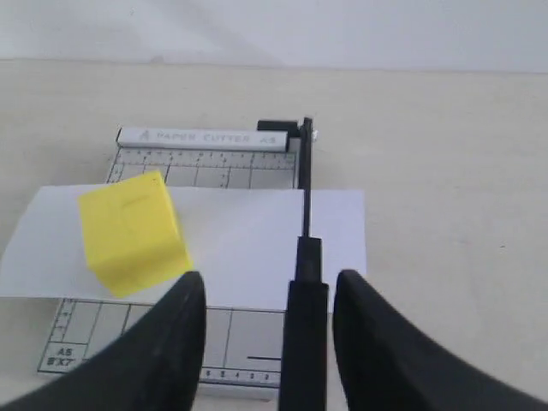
<question>Relative to the paper near (242, 233), is the yellow cube near (134, 243) on the left or the right in the image?
A) right
B) left</question>
<answer>B</answer>
<question>On the screen, to get to the grey cutter board near (242, 354), which vertical direction does the yellow cube near (134, 243) need to take?
A) down
B) up</question>
<answer>A</answer>
<question>Looking at the image, are the gripper's fingertips to the left or to the right of the grey cutter board near (242, 354)?
A) right
B) left</question>
<answer>A</answer>
<question>Vertically in the image, from the paper near (242, 233) to the grey cutter board near (242, 354): up or down?
A) up
B) down</question>
<answer>B</answer>
